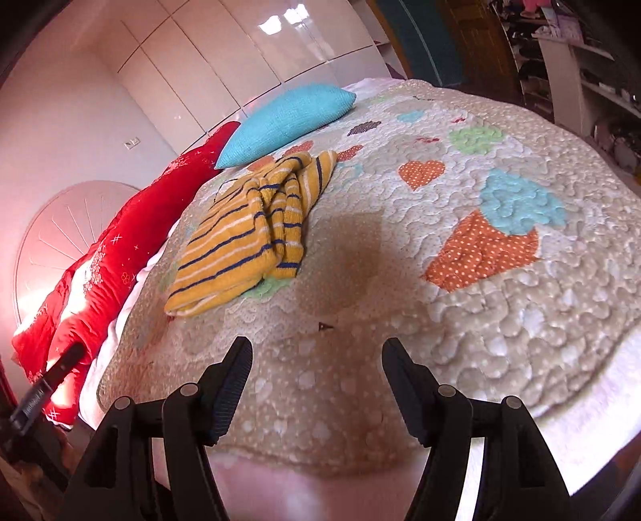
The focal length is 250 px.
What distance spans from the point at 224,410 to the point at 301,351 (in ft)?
0.35

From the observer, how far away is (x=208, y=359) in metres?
0.22

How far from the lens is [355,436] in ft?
0.40

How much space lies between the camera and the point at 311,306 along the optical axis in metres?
0.20

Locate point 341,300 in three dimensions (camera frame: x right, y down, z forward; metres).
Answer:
(0.020, 0.019, 0.190)

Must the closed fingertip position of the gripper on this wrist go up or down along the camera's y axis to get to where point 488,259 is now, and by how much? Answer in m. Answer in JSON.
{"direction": "up", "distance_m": 0.048}

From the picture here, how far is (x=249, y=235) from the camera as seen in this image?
24.5cm

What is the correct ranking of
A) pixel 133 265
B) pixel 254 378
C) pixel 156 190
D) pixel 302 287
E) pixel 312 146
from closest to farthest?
pixel 254 378, pixel 302 287, pixel 312 146, pixel 133 265, pixel 156 190

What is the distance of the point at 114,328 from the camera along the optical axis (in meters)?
0.48

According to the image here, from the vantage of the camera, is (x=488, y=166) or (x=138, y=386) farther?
(x=138, y=386)

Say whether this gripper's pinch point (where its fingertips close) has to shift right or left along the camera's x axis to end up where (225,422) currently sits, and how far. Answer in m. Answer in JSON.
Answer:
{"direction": "left", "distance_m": 0.033}

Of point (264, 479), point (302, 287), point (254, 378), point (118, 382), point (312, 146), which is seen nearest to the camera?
point (264, 479)

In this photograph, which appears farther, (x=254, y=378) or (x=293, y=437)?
(x=254, y=378)

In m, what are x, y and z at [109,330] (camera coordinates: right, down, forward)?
(-0.558, 0.144, 0.475)

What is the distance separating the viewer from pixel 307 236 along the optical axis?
26.9 cm

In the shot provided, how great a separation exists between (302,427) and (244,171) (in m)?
0.63

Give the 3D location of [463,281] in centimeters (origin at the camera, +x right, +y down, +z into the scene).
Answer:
(9.9, 0.3, 14.5)

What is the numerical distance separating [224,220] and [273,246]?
0.10 metres

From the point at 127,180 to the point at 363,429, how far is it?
220.7 cm

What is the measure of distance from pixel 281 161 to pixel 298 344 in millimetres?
237

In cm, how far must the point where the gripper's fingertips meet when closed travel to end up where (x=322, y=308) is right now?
6.6

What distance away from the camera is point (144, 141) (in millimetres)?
1624

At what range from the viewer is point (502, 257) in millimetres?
135

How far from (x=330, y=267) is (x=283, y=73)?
209.8 centimetres

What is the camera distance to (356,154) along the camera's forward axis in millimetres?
356

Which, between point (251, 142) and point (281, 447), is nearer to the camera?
point (281, 447)

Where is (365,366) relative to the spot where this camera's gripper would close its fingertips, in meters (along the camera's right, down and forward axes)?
(0.030, 0.020, 0.017)
